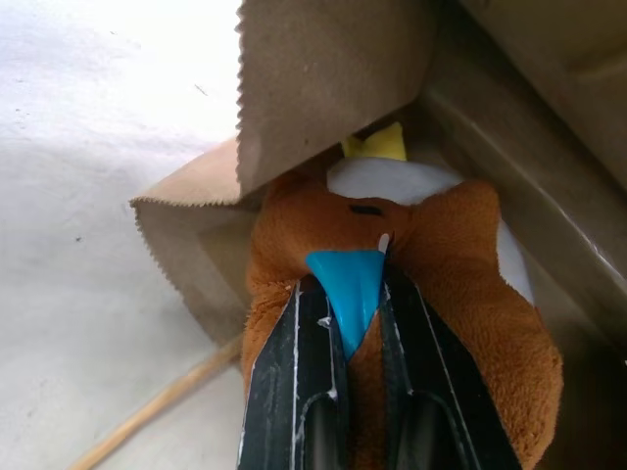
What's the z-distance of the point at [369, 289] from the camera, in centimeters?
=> I'd say 7.8 centimeters.
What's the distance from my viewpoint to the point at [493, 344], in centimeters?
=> That's 8.0 centimeters.
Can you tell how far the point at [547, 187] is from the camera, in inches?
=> It's roughly 5.3 inches from the lens.
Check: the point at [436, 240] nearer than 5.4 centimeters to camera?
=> no
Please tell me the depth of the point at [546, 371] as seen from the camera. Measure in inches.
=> Maybe 3.1 inches.
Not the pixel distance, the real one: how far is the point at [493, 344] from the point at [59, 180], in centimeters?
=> Best guess: 15.3 centimeters.
